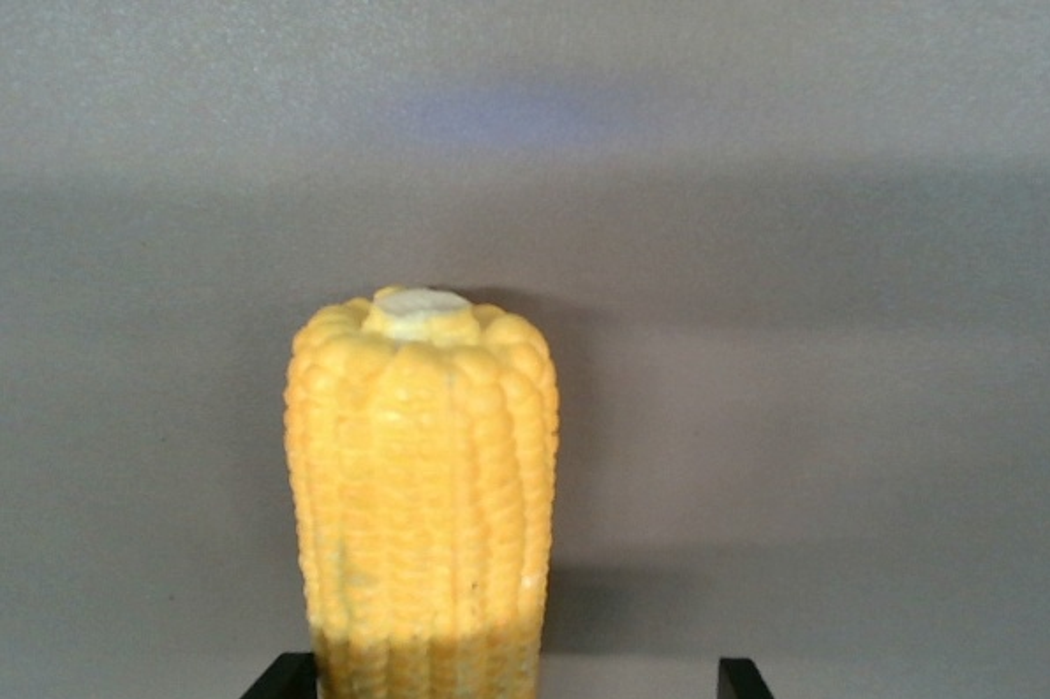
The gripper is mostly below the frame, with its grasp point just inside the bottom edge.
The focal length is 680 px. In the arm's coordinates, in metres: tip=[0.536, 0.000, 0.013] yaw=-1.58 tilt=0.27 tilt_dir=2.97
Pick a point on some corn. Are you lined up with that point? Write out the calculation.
Corn: pixel (425, 530)
Where the gripper would land: (523, 673)
Offset right in the picture ≈ -0.013 m
Offset up in the picture ≈ 0.056 m
Picture right, in the arm's axes = (cos(yaw), sin(yaw)) = (cos(-1.58), sin(-1.58)) = (-0.009, -1.000)
Picture up, in the arm's axes = (-sin(yaw), cos(yaw)) = (1.000, -0.009)
Move = offset right × picture right + offset up × picture up = -0.013 × (-0.009, -1.000) + 0.056 × (1.000, -0.009) = (0.056, 0.012) m
Target = tip + move = (0.536, 0.000) + (0.056, 0.012) = (0.592, 0.012) m
Distance to move = √(0.056² + 0.012²) = 0.057 m
Lined up (within 0.02 m)? 0.057 ≥ 0.02, so no
